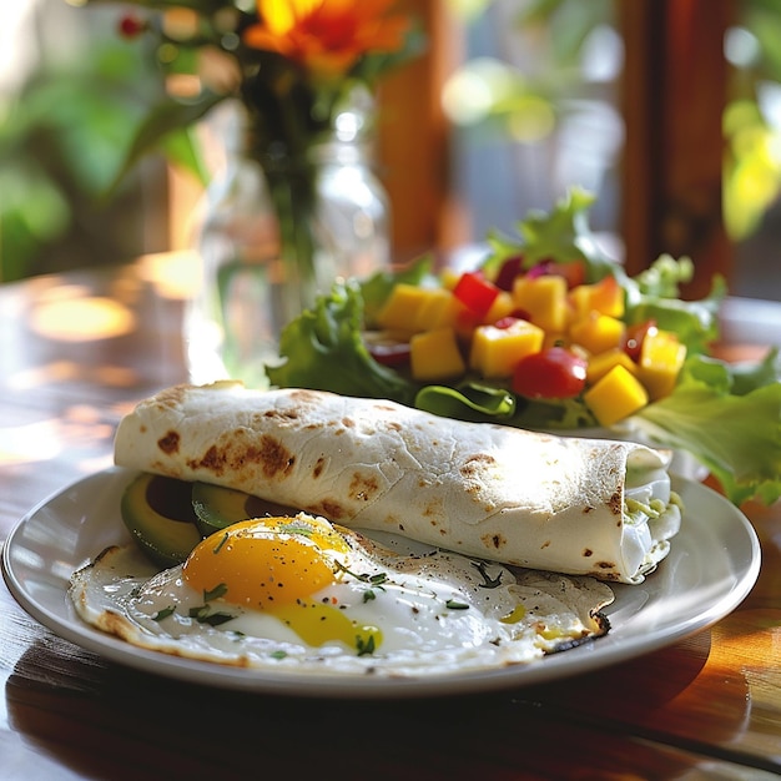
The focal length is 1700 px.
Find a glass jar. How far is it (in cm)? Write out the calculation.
Pixel: (280, 247)
Endpoints: (192, 379), (362, 115)
Size in the image = sqrt((362 - 192)^2 + (379 - 115)^2) = 314 px
Actual size: about 14.3 cm
Distance = focal length * actual size / size in the image = 1700 * 14.3 / 314 = 77.4 cm
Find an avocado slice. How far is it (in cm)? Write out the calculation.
Pixel: (228, 507)
Endpoints: (192, 505), (297, 510)
Size in the image = sqrt((297 - 192)^2 + (510 - 505)^2) = 105 px
Actual size: about 3.3 cm
Distance = focal length * actual size / size in the image = 1700 * 3.3 / 105 = 53.4 cm
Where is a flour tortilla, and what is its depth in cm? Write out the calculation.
Pixel: (414, 477)
Endpoints: (125, 417), (679, 522)
Size in the image = sqrt((679 - 125)^2 + (522 - 417)^2) = 564 px
Actual size: about 17.6 cm
Distance = focal length * actual size / size in the image = 1700 * 17.6 / 564 = 53.0 cm
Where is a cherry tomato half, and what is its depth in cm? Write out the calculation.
Pixel: (550, 374)
Endpoints: (513, 379), (585, 369)
Size in the image = sqrt((585 - 513)^2 + (379 - 369)^2) = 73 px
Actual size: about 2.6 cm
Distance = focal length * actual size / size in the image = 1700 * 2.6 / 73 = 60.5 cm
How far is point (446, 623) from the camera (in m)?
0.466
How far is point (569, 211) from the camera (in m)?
0.746
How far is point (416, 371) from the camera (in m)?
0.635
